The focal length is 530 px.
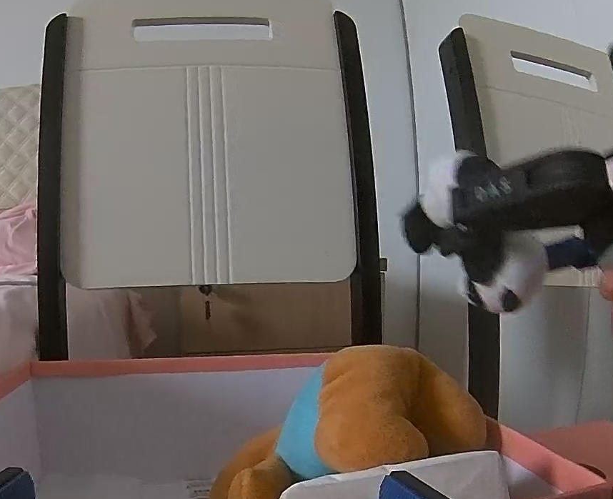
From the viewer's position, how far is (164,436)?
438 millimetres

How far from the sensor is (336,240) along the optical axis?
1.778 ft

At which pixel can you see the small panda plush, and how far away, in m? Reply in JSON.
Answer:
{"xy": [490, 266], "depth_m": 0.306}

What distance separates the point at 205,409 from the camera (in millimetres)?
447

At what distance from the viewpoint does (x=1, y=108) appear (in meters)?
1.163

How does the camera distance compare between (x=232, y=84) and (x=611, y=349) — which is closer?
(x=232, y=84)

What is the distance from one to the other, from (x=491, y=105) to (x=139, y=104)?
39.3 centimetres

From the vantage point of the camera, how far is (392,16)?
152.8cm

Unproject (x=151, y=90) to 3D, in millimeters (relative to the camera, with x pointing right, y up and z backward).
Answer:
(-151, 168, -521)

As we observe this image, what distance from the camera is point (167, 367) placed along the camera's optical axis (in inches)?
17.44

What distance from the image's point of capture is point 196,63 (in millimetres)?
535

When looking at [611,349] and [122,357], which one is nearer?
[611,349]

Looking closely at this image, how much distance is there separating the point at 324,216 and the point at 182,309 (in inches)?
18.57

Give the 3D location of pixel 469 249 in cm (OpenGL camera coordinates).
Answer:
(9.5, 0.2, -30.3)

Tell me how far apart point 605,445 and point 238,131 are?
1.584 feet

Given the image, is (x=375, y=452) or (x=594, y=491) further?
(x=375, y=452)

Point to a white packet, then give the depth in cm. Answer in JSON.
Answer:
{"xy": [354, 496], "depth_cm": 16.7}

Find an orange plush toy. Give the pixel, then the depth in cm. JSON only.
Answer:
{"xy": [376, 425], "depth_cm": 21.7}

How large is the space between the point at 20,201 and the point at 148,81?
81.7cm

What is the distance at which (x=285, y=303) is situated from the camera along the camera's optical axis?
3.246 ft
